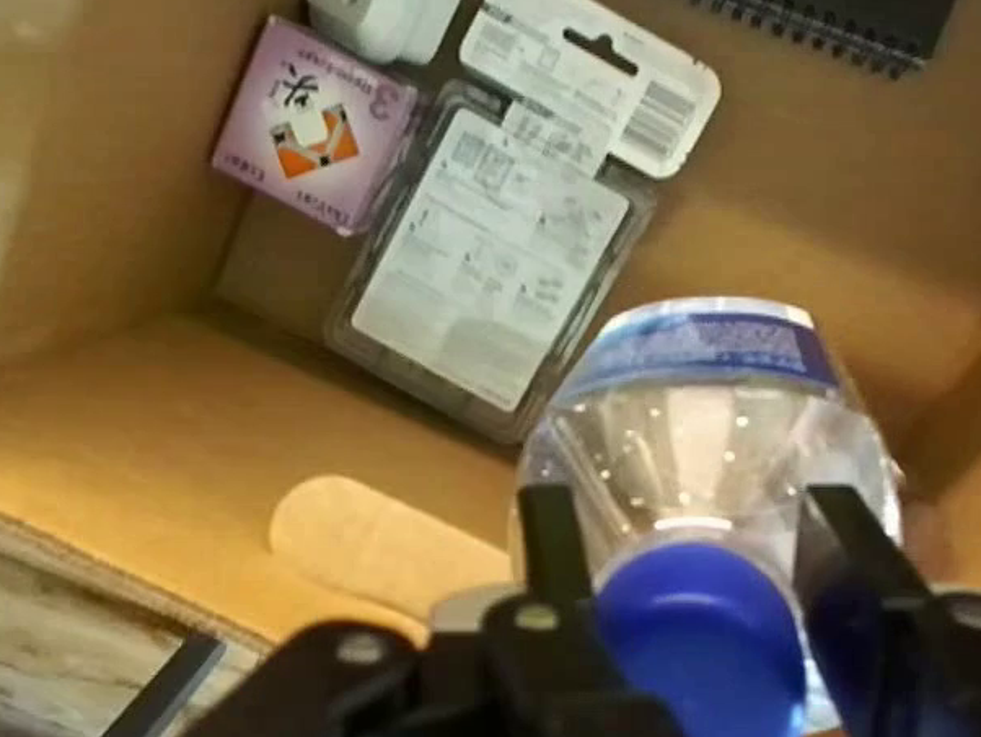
Query: Would it be a mistake to say the purple cube package is farther from the camera than the bottle at (703,418)?
A: yes
B: no
Result: B
Query: In a mirror-image copy of this photo, is the blue cap at (695,617) to the right or left of the purple cube package?
A: right
B: left
Result: B
Query: To close the gap between the blue cap at (695,617) and the purple cube package by moving only the purple cube package, which way should the arm slide it in the image, left or right?
A: left
B: right
Result: B
Query: Sweeping sideways from the photo's centre, which direction gets you to the edge without ever passing the bottle at (703,418), right or left?
A: left
B: right
Result: A
Query: Consider two claims. First: the purple cube package is farther from the lens than the bottle at (703,418). Second: the bottle at (703,418) is farther from the lens than the purple cube package. Which one is correct, the second claim or the first claim?
A: the second claim
B: the first claim
Result: B
